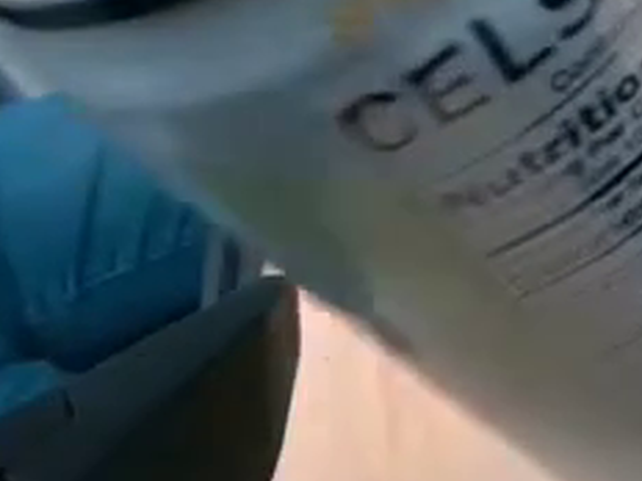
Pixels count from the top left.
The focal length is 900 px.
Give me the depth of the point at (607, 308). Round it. 8 centimetres
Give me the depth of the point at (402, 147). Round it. 7 centimetres
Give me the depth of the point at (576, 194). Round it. 7 centimetres
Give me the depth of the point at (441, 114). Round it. 6 centimetres
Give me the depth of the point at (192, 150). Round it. 7 centimetres
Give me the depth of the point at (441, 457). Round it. 21 centimetres
